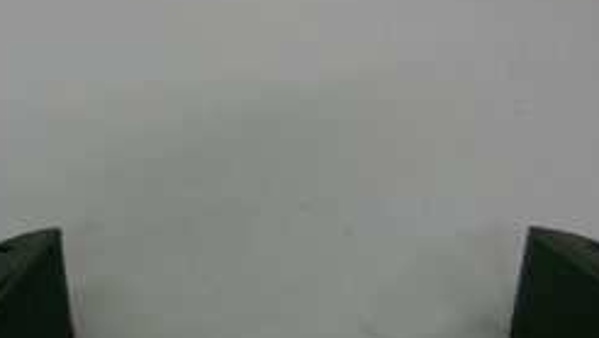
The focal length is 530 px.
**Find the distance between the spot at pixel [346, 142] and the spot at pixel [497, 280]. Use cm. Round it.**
6 cm

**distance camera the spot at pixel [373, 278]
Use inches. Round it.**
5 in

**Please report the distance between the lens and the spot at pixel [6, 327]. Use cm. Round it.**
7 cm

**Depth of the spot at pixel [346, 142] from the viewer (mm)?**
156 mm

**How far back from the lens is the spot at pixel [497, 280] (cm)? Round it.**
14 cm

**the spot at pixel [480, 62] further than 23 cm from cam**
no

